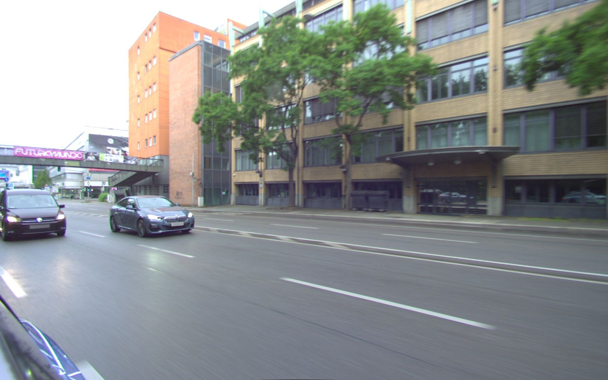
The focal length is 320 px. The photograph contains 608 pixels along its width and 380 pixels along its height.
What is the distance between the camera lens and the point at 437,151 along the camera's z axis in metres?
20.1

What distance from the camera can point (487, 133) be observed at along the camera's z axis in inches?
849

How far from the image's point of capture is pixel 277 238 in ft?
32.9

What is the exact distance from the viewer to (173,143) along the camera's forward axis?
41.6 m

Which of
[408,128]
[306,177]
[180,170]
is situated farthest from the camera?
[180,170]

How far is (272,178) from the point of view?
3579 centimetres

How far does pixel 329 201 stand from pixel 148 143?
34478 millimetres

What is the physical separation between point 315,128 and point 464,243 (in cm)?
2394

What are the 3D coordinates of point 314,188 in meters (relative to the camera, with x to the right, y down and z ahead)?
(1.56, -0.02, 32.50)

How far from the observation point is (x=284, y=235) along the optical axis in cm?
1084

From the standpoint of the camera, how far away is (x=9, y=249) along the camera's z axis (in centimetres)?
909

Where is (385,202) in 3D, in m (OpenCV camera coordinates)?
(5.86, 0.88, 21.43)

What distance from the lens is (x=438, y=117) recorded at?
23536 millimetres

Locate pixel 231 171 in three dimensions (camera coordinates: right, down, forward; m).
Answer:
(-8.81, -2.25, 40.89)

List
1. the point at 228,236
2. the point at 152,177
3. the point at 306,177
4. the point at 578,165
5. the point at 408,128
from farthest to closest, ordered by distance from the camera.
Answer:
1. the point at 152,177
2. the point at 306,177
3. the point at 408,128
4. the point at 578,165
5. the point at 228,236

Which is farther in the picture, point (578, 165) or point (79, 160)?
point (79, 160)

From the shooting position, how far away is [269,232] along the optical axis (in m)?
11.8

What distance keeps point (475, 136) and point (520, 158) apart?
3.38 m

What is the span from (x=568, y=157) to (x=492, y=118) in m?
4.73

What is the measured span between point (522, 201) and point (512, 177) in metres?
1.78

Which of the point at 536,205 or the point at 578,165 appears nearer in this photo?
the point at 578,165

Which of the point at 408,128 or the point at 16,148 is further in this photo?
the point at 16,148

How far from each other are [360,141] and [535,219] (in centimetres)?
1135
